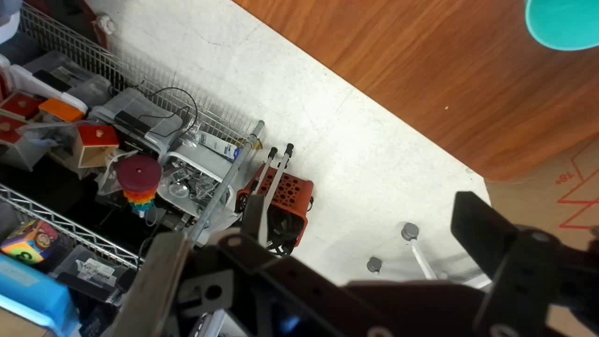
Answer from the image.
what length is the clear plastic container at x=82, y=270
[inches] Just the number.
5.9
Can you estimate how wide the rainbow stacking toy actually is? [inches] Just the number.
5.0
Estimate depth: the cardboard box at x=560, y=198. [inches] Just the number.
11.9
